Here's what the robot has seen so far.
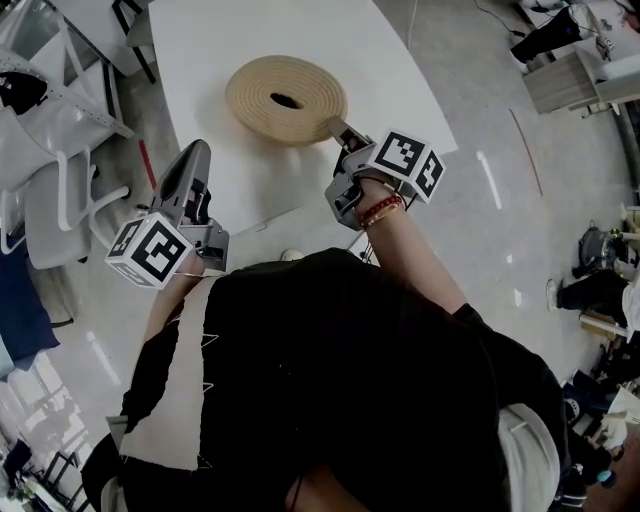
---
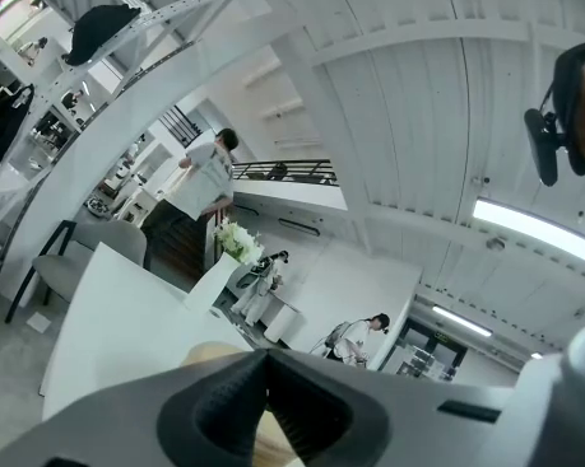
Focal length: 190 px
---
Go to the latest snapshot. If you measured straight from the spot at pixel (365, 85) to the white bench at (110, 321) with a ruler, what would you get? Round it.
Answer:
2.2 metres
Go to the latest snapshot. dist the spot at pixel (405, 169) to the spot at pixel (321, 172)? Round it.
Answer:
2.2 metres
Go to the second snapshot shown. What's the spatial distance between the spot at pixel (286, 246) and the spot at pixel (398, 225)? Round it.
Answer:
2.5 metres
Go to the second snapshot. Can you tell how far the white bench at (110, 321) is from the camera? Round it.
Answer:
0.2 metres
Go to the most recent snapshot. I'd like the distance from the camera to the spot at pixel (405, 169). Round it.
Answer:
2.0 metres
